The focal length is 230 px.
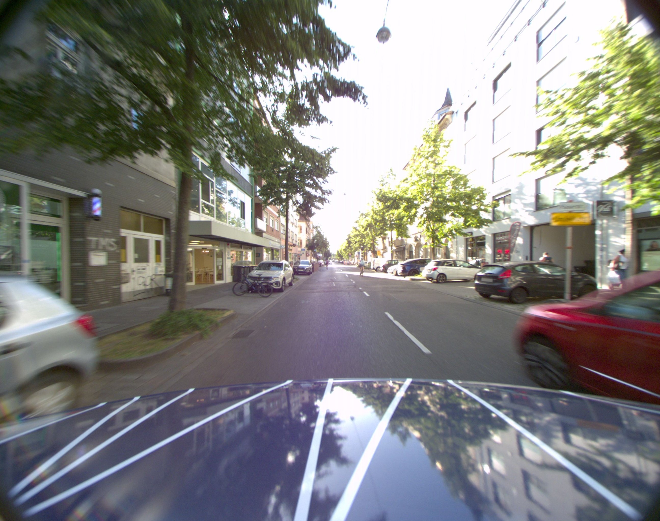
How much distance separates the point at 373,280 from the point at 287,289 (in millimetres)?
7806

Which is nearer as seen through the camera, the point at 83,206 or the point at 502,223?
the point at 83,206

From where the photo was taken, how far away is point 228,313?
286 inches

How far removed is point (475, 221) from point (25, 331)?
1897 cm

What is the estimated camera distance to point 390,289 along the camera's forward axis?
1279 centimetres

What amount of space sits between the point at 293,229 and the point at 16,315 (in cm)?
3971

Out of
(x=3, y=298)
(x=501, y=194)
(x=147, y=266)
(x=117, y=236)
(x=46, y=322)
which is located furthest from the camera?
(x=501, y=194)

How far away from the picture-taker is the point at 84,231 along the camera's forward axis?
6165mm

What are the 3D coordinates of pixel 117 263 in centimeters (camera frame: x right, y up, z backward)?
(-661, -3, -718)

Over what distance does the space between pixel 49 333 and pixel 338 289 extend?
11.1 metres

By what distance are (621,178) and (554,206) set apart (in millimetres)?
10548

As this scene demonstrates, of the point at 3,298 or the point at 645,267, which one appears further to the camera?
the point at 645,267

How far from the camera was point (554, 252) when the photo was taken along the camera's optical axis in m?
15.1

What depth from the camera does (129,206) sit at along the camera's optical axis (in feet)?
24.8

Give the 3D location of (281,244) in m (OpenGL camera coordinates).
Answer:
(-6.53, 2.39, -30.28)

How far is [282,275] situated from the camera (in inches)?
456

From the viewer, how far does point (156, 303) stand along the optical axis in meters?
8.30

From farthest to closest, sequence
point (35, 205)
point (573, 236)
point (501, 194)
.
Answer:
1. point (501, 194)
2. point (573, 236)
3. point (35, 205)

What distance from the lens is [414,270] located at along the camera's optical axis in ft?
62.7

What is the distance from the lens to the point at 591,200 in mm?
11125

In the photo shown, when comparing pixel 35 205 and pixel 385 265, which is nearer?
pixel 35 205

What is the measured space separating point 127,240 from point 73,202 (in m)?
1.94

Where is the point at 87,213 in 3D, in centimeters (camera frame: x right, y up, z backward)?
(-651, 133, -618)
